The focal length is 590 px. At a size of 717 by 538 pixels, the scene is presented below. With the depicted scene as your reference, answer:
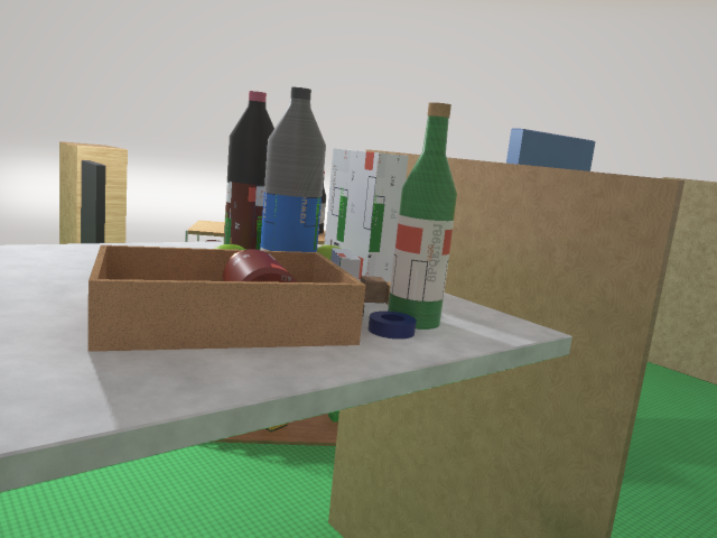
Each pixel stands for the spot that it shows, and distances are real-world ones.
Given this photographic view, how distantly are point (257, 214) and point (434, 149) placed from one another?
37.4cm

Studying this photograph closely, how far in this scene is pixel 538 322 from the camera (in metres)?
1.143

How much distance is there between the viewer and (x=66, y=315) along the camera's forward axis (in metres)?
0.711

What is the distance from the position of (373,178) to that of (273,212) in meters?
0.194

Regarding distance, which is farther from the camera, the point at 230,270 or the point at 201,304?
the point at 230,270

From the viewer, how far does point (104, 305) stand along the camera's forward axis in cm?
60.2

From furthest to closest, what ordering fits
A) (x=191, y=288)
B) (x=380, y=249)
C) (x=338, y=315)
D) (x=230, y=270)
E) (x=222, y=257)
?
(x=380, y=249)
(x=222, y=257)
(x=230, y=270)
(x=338, y=315)
(x=191, y=288)

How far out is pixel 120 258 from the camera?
77.9cm

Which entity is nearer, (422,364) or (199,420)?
(199,420)

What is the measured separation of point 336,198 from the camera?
108.1 centimetres

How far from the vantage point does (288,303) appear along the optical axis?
0.669 metres

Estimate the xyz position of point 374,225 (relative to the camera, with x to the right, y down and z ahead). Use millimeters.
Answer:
(27, -72, 986)

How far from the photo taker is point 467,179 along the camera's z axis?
4.153 feet

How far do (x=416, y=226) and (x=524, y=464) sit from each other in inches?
25.93

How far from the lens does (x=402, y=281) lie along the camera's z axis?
0.798 m

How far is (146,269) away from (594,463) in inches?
33.10

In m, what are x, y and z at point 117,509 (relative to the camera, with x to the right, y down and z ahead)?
(-0.702, 0.699, 1.708)
